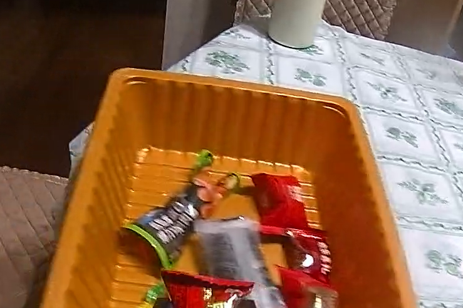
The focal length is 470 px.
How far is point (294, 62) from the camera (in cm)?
55.9
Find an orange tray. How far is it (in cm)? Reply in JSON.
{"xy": [155, 120], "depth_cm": 39.9}
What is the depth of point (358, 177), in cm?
34.4
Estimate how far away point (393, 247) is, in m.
0.287
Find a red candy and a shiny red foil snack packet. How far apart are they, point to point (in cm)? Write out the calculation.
Red candy: at (276, 193), depth ≈ 36.1 cm
Shiny red foil snack packet: at (311, 301), depth ≈ 29.1 cm
Difference in the image plane ≈ 7.1 cm
Depth difference = 36.1 - 29.1 = 7.0 cm
Straight-line distance = √(difference in the image plane² + depth difference²) = √(7.1² + 7.0²) = 10.0 cm
